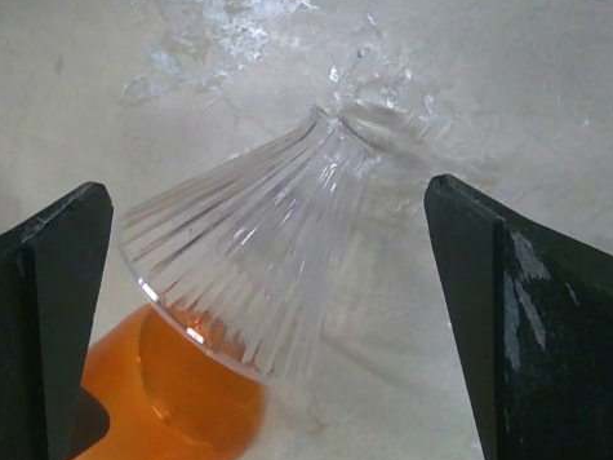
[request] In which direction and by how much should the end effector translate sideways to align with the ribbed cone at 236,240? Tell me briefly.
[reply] 0.4 inches to the left, approximately.
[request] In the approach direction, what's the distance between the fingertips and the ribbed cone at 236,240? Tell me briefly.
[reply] About 2.8 inches, forward only.
